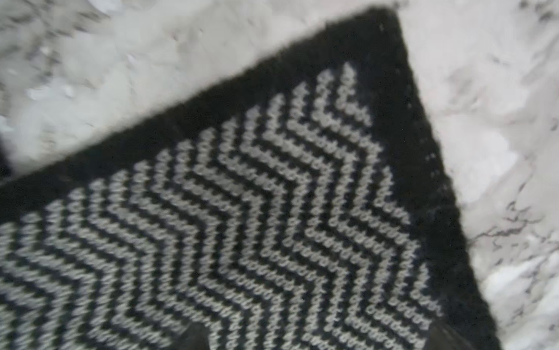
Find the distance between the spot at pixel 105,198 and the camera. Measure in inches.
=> 4.8
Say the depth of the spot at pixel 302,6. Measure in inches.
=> 4.1
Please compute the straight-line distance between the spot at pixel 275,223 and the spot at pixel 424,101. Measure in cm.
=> 7.9
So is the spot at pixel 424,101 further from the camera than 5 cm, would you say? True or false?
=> true
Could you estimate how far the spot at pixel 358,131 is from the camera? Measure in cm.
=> 10.5
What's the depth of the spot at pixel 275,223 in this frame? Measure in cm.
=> 11.4
